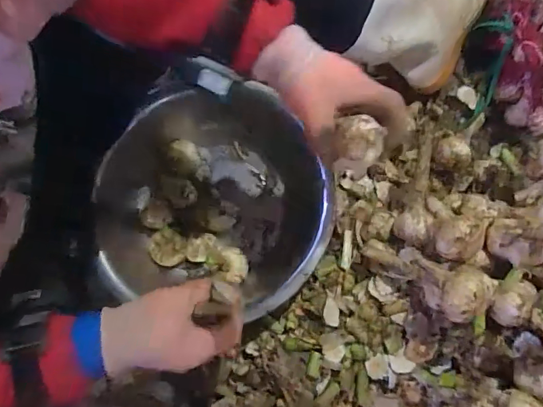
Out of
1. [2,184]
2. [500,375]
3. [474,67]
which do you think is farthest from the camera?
[474,67]

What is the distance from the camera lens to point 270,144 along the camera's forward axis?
2.067 ft

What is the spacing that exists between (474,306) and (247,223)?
1.001 feet

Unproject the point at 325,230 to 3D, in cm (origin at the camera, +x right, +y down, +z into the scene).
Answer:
(6.6, 3.3, 51.8)

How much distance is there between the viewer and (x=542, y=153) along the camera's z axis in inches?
19.94

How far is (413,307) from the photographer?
0.553m

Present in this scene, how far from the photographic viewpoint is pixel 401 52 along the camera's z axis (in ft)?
2.072

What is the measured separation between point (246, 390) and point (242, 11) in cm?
46.9

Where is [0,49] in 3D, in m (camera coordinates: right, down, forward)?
(-0.139, -0.079, 0.225)

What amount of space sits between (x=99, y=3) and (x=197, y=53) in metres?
0.084

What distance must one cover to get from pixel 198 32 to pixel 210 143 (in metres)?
0.276

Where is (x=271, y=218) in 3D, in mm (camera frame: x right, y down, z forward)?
(0, 22, 614)

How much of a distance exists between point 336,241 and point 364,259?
0.044 m

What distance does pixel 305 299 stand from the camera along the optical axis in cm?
55.4

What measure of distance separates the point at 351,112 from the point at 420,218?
20.9 cm

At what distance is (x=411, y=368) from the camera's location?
1.750 feet

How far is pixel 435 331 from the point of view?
54.7cm

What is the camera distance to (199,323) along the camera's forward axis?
383 mm

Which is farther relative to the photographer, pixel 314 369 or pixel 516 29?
pixel 516 29

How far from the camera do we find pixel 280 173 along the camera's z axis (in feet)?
2.056

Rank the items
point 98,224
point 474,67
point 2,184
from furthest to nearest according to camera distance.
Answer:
point 474,67
point 98,224
point 2,184

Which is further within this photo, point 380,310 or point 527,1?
point 527,1

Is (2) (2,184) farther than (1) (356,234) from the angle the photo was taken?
No
